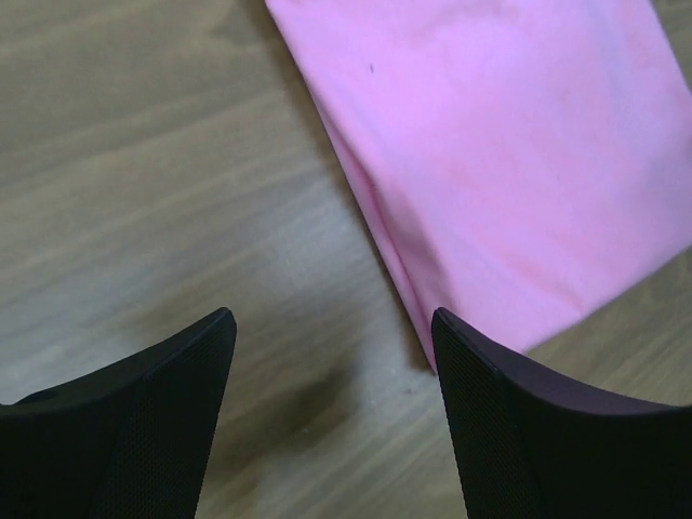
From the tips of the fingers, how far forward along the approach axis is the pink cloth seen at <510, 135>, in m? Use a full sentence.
Along the gripper's pointing direction, the pink cloth seen at <510, 135> lies ahead of the fingertips by 0.099m.
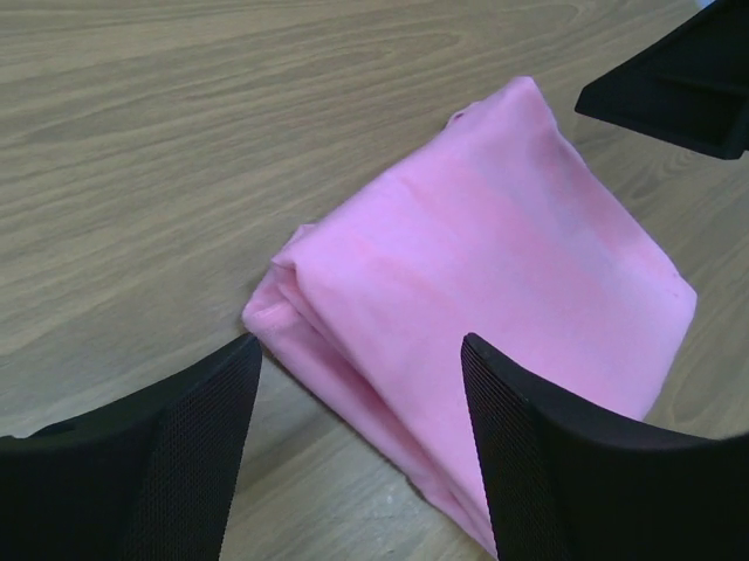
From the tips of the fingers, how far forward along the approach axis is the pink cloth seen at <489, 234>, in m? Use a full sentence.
Along the gripper's pointing direction, the pink cloth seen at <489, 234> lies ahead of the fingertips by 0.111m.
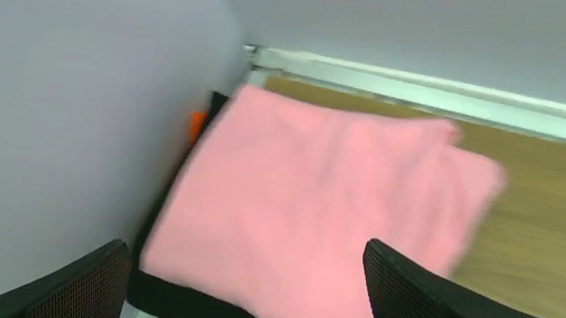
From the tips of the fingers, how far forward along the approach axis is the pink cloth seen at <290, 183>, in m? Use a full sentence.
Along the gripper's pointing direction, the pink cloth seen at <290, 183> lies ahead of the fingertips by 0.159m.
